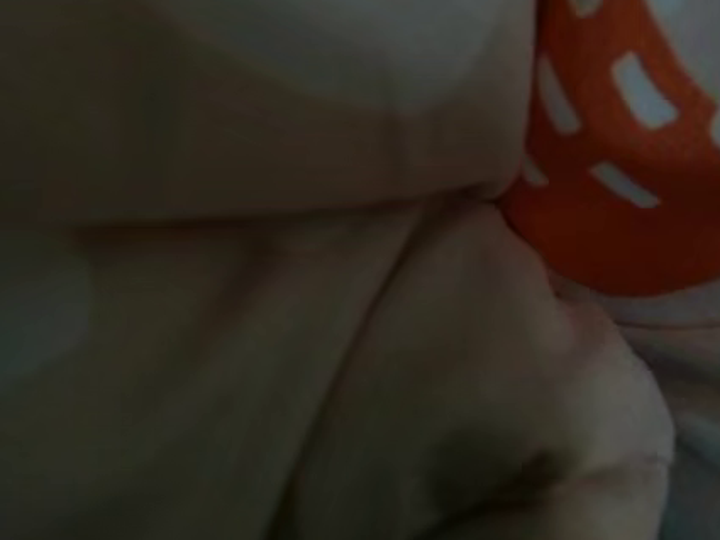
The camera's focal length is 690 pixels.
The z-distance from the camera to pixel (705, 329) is 0.074 m.
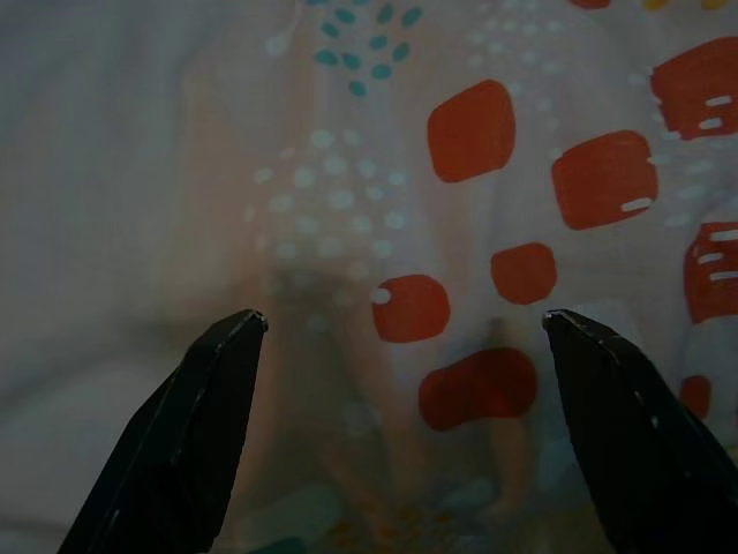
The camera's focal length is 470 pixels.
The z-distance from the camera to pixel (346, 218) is 0.140 m.
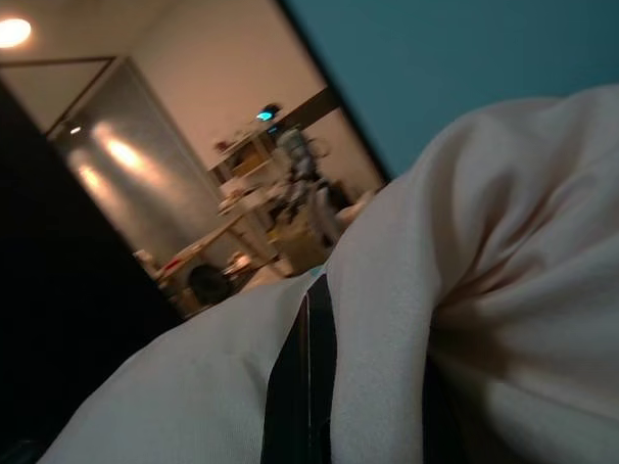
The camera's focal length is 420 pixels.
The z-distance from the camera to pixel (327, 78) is 0.687 m.
